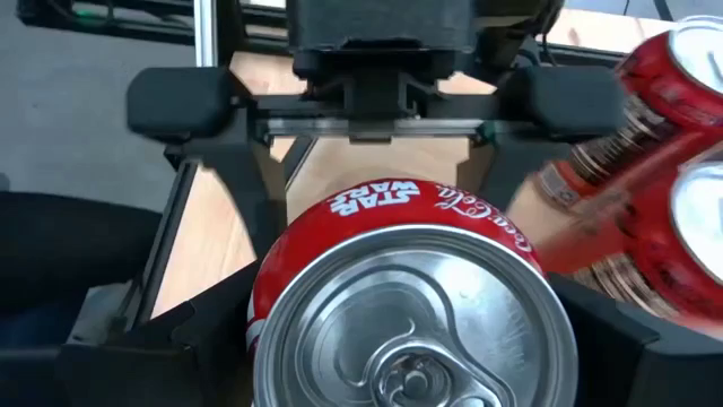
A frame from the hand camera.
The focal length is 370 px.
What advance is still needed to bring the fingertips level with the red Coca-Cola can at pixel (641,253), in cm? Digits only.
4
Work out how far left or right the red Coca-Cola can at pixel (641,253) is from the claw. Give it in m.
right by 0.10
